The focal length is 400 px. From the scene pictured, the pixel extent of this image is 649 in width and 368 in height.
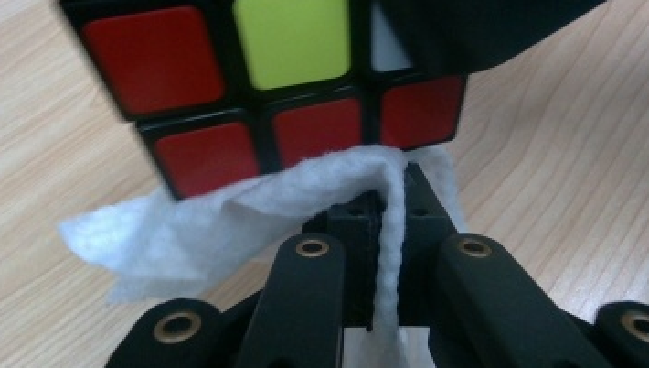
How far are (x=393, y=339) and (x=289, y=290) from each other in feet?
0.12

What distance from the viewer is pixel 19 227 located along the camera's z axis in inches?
6.56

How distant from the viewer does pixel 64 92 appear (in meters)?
0.21

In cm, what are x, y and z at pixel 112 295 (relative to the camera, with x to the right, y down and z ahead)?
(-7.8, 4.1, 14.9)

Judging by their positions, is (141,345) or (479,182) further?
(479,182)

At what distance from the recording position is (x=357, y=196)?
100 mm

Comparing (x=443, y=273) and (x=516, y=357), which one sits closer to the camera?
(x=516, y=357)

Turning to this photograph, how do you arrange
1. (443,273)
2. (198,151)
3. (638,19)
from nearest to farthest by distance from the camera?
1. (198,151)
2. (443,273)
3. (638,19)

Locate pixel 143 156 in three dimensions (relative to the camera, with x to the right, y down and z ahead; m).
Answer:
(-0.082, -0.013, 0.181)

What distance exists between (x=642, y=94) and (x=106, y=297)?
0.24 metres

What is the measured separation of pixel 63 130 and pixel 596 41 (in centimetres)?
27.0

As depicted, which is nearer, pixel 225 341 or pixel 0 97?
pixel 225 341

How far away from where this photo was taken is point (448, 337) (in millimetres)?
84

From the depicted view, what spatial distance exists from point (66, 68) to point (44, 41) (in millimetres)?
33

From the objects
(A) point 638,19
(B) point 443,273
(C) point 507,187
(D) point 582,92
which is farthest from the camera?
(A) point 638,19

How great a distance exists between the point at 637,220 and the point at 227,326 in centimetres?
15.6

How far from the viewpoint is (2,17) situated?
9.60 inches

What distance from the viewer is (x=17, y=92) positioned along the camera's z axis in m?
0.21

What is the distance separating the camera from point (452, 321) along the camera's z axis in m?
0.08

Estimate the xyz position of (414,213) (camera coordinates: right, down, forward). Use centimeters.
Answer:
(2.1, 0.7, 9.3)

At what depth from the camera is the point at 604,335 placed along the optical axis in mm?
66

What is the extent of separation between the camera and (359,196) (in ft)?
0.33
